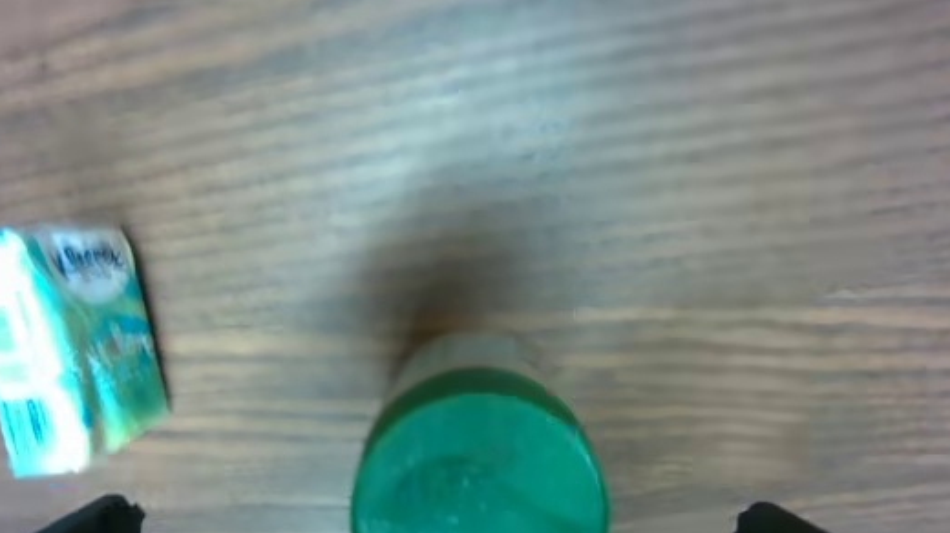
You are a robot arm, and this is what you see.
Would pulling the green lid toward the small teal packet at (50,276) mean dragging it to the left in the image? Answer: Yes.
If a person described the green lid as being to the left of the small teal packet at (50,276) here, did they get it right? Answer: No.
